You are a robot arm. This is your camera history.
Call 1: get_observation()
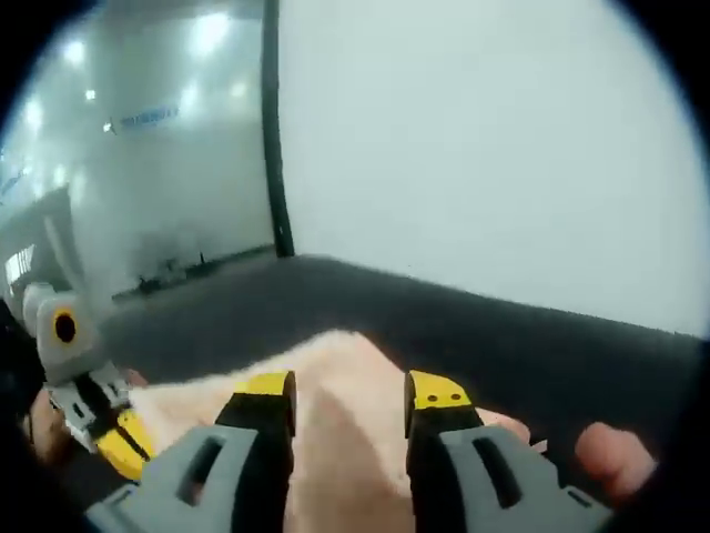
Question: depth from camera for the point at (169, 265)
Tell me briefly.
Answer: The depth of the point at (169, 265) is 558 mm.

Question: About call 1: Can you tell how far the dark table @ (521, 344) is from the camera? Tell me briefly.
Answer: The dark table @ (521, 344) sits 209 mm from the camera.

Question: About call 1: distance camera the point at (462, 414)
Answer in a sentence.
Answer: The point at (462, 414) lies at roughly 65 mm from the camera.

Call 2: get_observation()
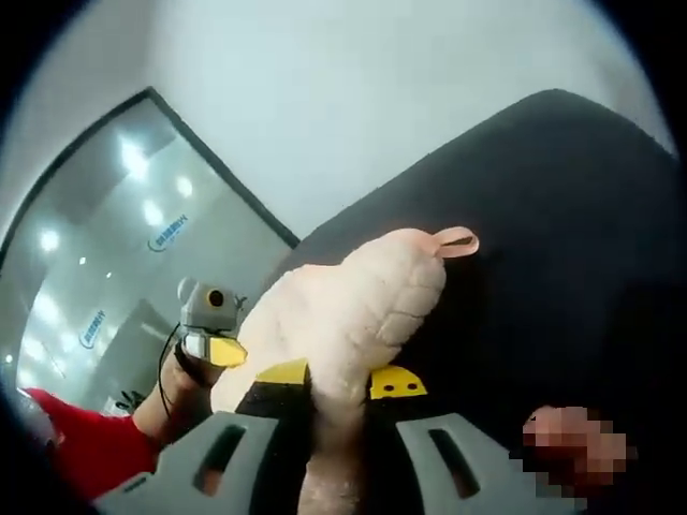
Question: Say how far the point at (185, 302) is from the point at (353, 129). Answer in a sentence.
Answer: The direct distance between the point at (185, 302) and the point at (353, 129) works out to 631 mm.

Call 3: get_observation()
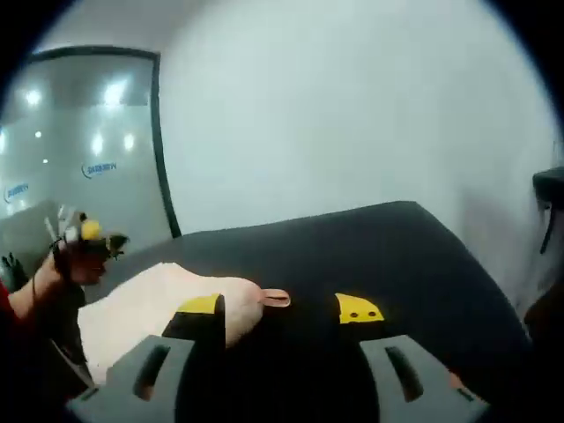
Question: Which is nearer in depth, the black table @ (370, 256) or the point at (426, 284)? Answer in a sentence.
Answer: Of the black table @ (370, 256) and the point at (426, 284), the camera is closer to the point at (426, 284).

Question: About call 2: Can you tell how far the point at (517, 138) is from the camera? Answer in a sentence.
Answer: Measured from the camera, the point at (517, 138) is 215 mm away.

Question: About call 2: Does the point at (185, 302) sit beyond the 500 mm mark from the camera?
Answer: no

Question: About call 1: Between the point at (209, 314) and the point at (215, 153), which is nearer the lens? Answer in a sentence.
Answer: In the depth comparison of the point at (215, 153) and the point at (209, 314), the closer one is the point at (209, 314).

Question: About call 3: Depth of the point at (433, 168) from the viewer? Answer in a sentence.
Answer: From where the picture was taken, the point at (433, 168) is about 444 mm away.

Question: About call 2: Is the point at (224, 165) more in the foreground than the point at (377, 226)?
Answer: no

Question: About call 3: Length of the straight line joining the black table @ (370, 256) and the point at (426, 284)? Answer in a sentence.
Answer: A straight line from the black table @ (370, 256) to the point at (426, 284) would be 109 mm long.

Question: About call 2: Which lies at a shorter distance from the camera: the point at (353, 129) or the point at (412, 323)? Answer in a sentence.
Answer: Between the point at (353, 129) and the point at (412, 323), the one more in the foreground is the point at (412, 323).

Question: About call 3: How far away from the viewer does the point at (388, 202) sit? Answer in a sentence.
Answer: Looking through the camera, the point at (388, 202) is about 543 mm away.

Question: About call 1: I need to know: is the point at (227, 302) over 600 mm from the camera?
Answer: no

